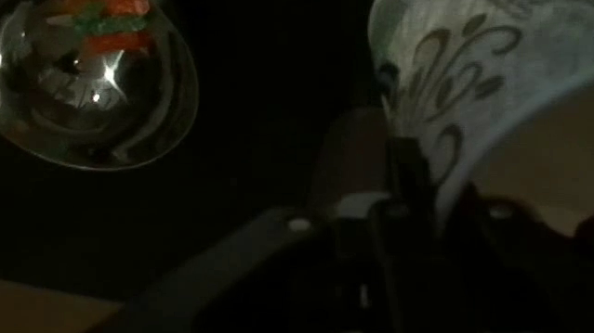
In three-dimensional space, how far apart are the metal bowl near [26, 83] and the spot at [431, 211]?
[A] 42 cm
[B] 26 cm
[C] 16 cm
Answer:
B
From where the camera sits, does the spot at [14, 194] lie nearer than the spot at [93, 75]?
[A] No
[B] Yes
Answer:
A
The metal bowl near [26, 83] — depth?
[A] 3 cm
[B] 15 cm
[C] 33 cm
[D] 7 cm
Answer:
C
